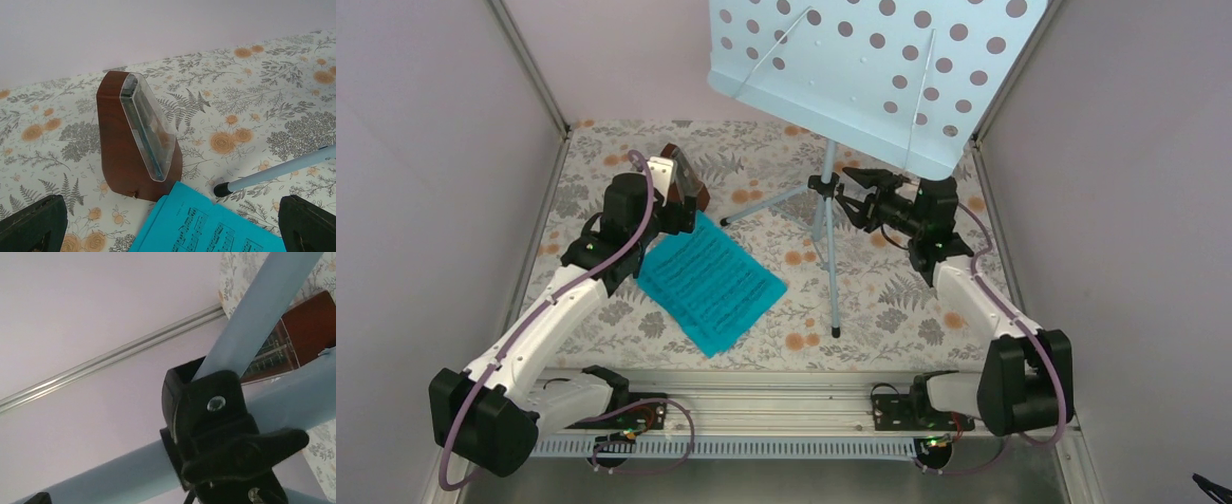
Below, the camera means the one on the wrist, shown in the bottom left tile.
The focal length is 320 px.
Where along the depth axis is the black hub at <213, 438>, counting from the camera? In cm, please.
10.5

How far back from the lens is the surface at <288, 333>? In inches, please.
16.7

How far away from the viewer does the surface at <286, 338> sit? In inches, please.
17.0

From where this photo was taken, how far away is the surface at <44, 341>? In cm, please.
72.3

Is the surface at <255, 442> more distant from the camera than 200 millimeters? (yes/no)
no

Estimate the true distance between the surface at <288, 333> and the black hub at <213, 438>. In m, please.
0.357

